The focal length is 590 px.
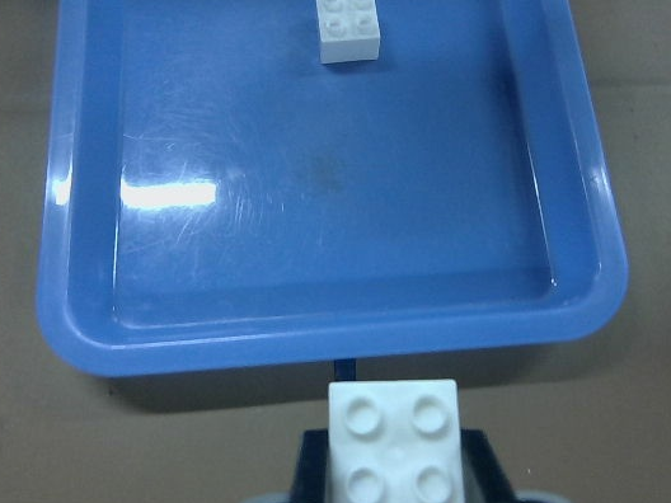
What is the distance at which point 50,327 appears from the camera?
0.258 metres

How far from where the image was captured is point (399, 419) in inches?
5.74

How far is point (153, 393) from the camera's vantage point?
279 millimetres

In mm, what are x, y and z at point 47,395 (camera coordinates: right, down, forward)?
(-134, 67, 279)

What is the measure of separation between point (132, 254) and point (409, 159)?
0.151m

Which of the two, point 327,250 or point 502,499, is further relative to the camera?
point 327,250

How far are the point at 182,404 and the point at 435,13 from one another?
25.5 cm

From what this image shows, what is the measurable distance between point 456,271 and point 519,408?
2.82 inches

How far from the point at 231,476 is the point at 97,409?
0.231 ft

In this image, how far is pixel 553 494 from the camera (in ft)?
0.866

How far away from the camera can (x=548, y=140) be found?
0.301 m

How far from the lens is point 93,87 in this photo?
0.307 m

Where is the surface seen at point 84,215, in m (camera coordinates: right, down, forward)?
(-0.120, -0.017, 0.285)

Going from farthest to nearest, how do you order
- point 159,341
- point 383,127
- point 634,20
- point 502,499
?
point 634,20 > point 383,127 > point 159,341 > point 502,499

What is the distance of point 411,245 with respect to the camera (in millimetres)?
300

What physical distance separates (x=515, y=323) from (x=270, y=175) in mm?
145

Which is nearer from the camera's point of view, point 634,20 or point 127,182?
point 127,182

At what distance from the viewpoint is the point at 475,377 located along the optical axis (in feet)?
0.919

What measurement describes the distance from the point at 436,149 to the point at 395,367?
119 mm

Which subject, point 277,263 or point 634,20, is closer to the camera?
point 277,263

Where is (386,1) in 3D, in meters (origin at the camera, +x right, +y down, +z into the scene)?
(0.030, -0.146, 0.346)

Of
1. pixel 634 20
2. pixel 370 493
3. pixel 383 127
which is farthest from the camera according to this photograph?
pixel 634 20

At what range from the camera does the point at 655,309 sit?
0.951 ft
